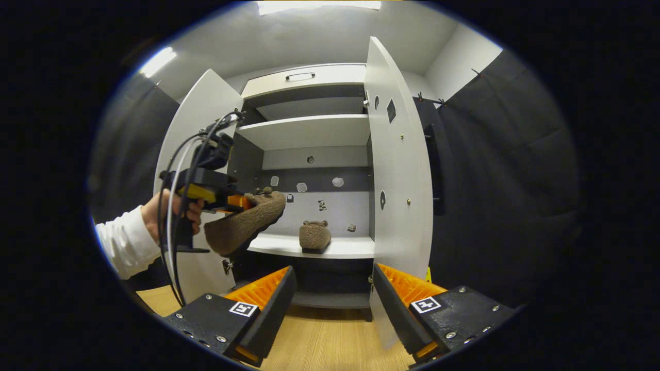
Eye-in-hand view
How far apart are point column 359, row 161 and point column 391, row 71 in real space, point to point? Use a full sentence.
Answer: The 3D distance between point column 359, row 161 and point column 391, row 71 comes to 0.551 m.
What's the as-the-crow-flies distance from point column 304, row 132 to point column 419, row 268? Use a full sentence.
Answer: The straight-line distance between point column 304, row 132 and point column 419, row 268 is 0.586 m.
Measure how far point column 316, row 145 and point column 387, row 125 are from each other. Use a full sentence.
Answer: The direct distance between point column 316, row 145 and point column 387, row 125 works out to 0.497 m.
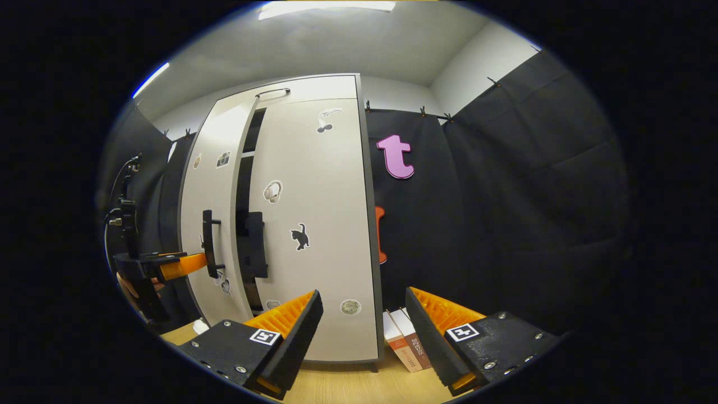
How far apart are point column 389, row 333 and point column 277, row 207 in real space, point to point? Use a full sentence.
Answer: The 3D distance between point column 389, row 333 and point column 277, row 207 comes to 0.464 m.
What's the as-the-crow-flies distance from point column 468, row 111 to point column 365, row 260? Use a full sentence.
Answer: The straight-line distance between point column 468, row 111 and point column 365, row 260 is 1.058 m.
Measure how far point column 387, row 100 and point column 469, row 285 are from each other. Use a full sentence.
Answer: The direct distance between point column 387, row 100 and point column 469, row 285 works out to 1.928 m.
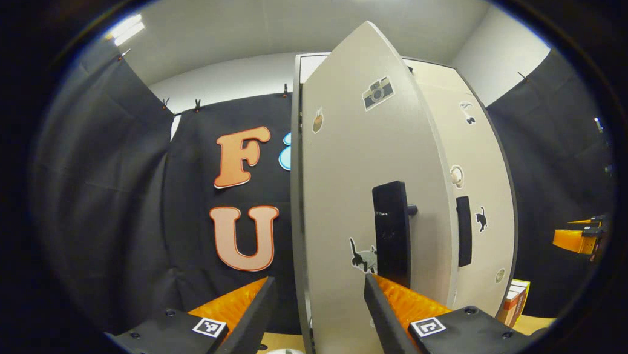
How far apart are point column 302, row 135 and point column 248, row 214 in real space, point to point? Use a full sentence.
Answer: The 3D distance between point column 302, row 135 and point column 248, row 214 comes to 0.540 m.
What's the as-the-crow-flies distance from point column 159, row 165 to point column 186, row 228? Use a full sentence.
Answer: The straight-line distance between point column 159, row 165 and point column 186, row 228 is 0.372 m.
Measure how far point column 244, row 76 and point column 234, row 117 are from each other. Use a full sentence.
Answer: The direct distance between point column 244, row 76 and point column 234, row 117 works out to 0.464 m.
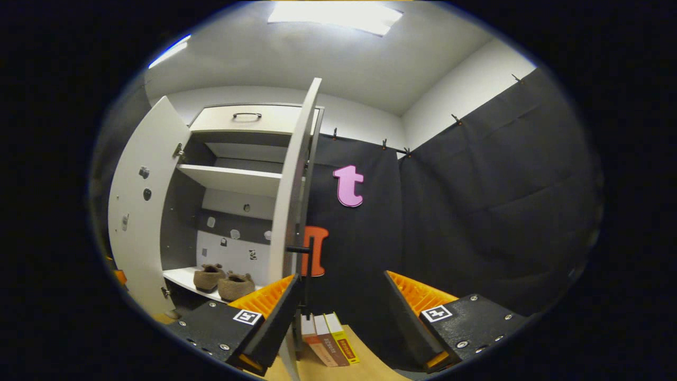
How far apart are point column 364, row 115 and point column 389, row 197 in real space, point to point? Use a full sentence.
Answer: The 3D distance between point column 364, row 115 and point column 389, row 197 comes to 1.476 m.
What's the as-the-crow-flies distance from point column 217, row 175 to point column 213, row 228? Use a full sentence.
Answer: The straight-line distance between point column 217, row 175 and point column 213, row 228 is 0.328 m.
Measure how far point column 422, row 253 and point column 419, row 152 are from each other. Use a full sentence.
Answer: The direct distance between point column 422, row 253 and point column 419, row 152 works out to 0.722 m.
